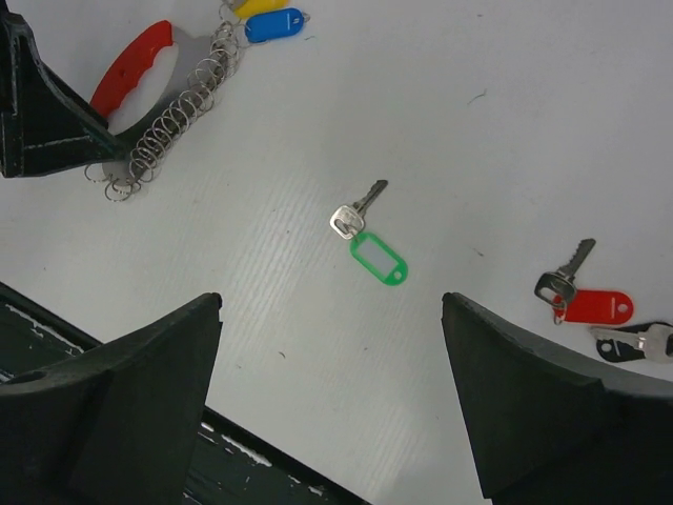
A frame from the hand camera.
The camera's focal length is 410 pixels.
If the blue key near (281, 23) is dragged toward the red key near (592, 307), which side of the blue key near (281, 23) trails, left or right?
Left.

If the red key near (592, 307) slides left in the image, does the sideways gap between it and the blue key near (281, 23) get smaller?
Yes.

